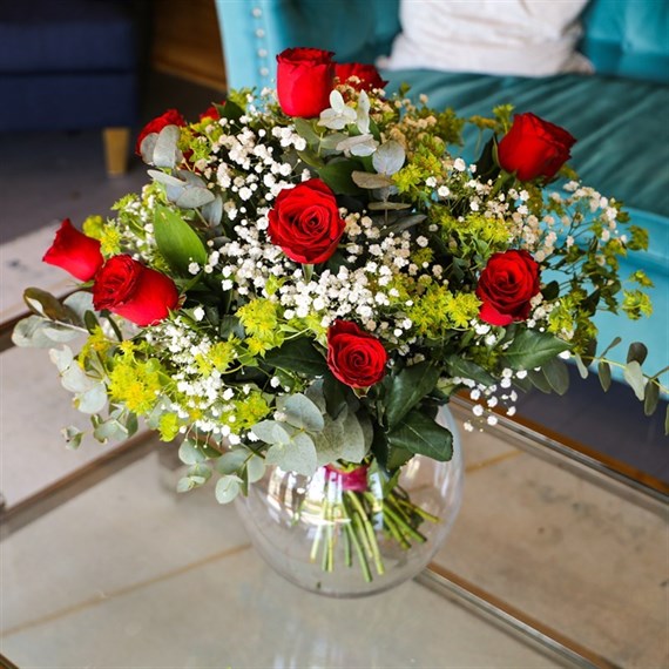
A string stretched from the red rose near (134, 291) to the green leaf near (177, 241) would measure 0.075 m.
A string stretched from the rose stem near (369, 532) to the round glass vase near (353, 522) would measure 0.017 m.
A string stretched from pixel (569, 514) to the flower arrangement near (333, 283) would measure 0.526 m.
A string stretched from pixel (364, 173) to pixel (9, 560) would measure 0.550 m.
In this image, the depth of the green leaf near (177, 241) is roughly 1.122 m.
The red rose near (134, 291) has a depth from the camera of 1.064 m.
In camera coordinates, the flower arrangement has a depth of 1.079 m.
